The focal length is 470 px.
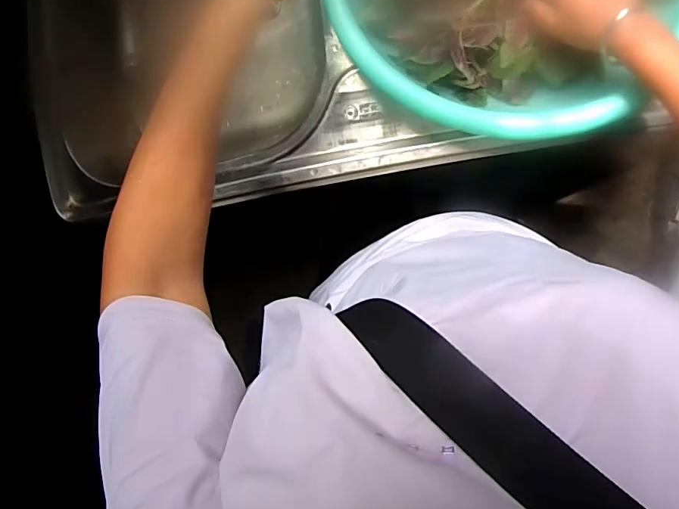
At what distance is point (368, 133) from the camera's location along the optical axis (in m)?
0.438

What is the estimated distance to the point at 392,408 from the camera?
0.593 feet

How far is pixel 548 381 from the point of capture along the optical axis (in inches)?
6.81

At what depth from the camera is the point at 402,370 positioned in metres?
0.194

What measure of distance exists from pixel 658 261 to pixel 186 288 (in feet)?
1.792

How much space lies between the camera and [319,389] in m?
0.194

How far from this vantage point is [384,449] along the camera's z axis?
16.1 cm

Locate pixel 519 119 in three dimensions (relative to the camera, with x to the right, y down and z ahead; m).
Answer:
(0.143, -0.110, 0.344)

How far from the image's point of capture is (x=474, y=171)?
1272 mm

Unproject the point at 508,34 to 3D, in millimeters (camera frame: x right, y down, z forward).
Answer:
(145, -202, 369)

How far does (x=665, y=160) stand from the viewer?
1.637ft

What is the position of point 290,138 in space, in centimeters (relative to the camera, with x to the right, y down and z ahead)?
(-5.3, -11.4, 45.8)

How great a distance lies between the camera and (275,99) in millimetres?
600
